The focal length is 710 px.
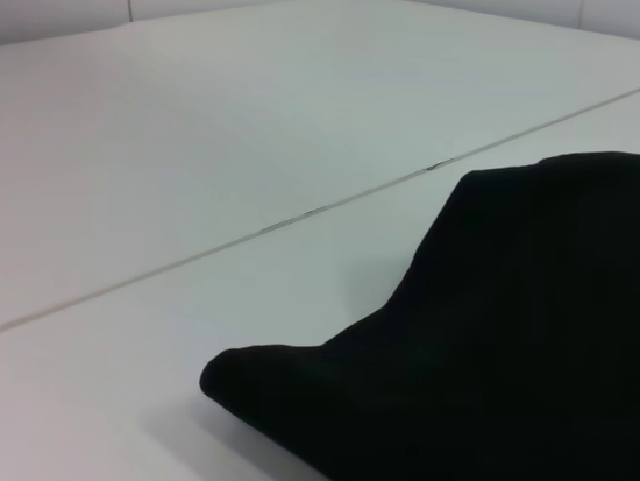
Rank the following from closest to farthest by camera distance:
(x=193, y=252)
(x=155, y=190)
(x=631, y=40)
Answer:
(x=193, y=252) < (x=155, y=190) < (x=631, y=40)

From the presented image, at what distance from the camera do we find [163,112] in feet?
1.97

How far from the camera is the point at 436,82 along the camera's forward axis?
678mm

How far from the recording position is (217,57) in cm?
76.4

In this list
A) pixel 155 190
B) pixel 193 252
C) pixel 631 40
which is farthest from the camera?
pixel 631 40

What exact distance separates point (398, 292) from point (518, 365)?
0.07 metres

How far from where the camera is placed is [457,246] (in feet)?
1.07

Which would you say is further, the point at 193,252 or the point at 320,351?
the point at 193,252

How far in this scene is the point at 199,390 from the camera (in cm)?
27.9

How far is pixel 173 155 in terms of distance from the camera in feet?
1.67

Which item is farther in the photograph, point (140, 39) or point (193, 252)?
point (140, 39)

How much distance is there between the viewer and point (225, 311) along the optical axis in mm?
330

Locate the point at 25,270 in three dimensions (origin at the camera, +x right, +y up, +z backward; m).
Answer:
(-0.151, -0.016, -0.366)

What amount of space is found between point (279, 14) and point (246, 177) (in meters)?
0.56

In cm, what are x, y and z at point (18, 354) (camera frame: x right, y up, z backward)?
(-12.8, -4.8, -30.2)

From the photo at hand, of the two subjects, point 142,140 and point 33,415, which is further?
point 142,140

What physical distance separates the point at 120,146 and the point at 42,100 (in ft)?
0.48

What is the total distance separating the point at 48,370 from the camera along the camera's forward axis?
292 mm

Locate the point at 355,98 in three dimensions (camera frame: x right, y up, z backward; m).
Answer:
(0.032, 0.126, -0.633)

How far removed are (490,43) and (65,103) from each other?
469 mm

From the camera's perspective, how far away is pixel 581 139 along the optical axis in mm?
532

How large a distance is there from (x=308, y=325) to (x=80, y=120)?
351mm

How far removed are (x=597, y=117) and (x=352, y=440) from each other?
0.43 metres
